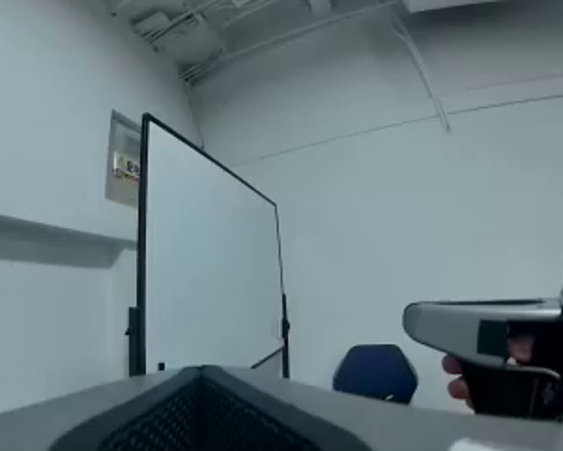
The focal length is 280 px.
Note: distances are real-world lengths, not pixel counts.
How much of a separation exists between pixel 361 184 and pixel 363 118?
18.14 inches

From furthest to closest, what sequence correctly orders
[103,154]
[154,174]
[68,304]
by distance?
[103,154] → [68,304] → [154,174]

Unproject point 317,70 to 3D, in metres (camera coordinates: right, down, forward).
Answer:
(0.310, -1.169, 2.052)

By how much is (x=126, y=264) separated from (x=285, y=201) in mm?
1120

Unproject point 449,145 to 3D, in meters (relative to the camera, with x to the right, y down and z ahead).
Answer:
(1.078, -0.497, 1.731)

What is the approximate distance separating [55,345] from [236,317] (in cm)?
81.8

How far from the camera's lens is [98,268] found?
48.32 inches

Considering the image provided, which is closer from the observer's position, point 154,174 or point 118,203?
point 154,174

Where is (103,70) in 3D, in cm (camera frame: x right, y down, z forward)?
(-94.8, -90.4, 126.2)

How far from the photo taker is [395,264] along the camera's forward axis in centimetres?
170.7

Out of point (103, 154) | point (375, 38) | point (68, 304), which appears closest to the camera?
point (68, 304)

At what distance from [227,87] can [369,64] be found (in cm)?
113.7

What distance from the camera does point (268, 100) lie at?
2127mm

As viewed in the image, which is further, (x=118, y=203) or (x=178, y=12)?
(x=178, y=12)

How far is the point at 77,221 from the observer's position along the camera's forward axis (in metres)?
1.002

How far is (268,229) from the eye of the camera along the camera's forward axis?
1.605m

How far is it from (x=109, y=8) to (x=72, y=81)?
770 millimetres

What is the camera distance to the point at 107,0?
1321mm

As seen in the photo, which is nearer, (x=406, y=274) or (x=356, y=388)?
(x=356, y=388)

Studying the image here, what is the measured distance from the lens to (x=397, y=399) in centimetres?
133.4

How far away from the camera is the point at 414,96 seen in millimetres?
1834

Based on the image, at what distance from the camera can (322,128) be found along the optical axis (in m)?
1.975

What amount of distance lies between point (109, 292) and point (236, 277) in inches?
29.61
